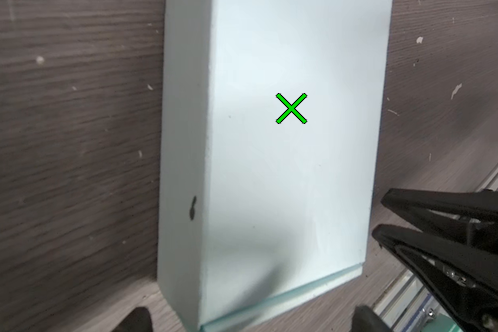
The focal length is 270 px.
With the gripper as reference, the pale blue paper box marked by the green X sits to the right.
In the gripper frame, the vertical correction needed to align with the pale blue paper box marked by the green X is 6 centimetres up.
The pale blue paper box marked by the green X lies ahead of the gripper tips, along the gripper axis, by 4 centimetres.
